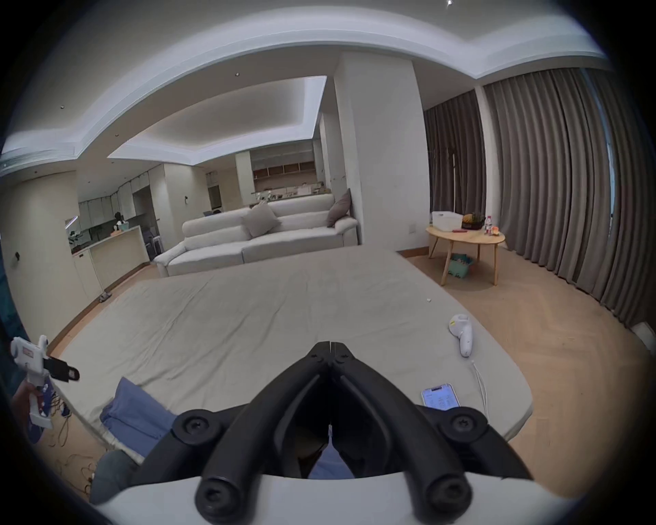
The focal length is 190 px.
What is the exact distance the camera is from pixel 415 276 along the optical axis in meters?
0.759

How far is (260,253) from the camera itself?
209.2 centimetres

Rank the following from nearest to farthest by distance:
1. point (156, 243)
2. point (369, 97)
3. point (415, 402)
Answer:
point (415, 402) < point (369, 97) < point (156, 243)

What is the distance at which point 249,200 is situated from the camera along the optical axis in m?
5.472

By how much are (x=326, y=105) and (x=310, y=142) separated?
7.671 feet

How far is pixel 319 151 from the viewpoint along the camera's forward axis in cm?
505.8

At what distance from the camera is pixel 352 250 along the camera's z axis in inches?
46.12

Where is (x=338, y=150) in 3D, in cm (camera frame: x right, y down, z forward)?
(22.0, -221.1, 342.0)

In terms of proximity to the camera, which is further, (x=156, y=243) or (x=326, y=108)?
(x=156, y=243)

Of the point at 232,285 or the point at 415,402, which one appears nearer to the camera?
the point at 415,402

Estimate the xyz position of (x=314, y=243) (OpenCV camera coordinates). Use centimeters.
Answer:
(-14.4, -21.0, 208.5)

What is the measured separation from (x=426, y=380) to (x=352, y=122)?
2034mm

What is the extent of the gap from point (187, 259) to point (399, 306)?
245.8cm

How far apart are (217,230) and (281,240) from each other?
1162 mm

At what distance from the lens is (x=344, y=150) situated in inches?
81.45

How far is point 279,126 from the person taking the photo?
13.816 feet

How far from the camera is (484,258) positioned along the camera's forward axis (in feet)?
6.067

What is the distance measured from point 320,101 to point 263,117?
1.637 metres

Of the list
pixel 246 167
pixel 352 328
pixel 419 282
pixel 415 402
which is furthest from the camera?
pixel 246 167

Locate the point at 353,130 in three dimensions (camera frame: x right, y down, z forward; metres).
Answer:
(0.254, -1.282, 1.592)

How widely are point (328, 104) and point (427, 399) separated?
3.924 meters

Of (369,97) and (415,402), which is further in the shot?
(369,97)

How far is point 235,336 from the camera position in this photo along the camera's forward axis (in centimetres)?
54.4
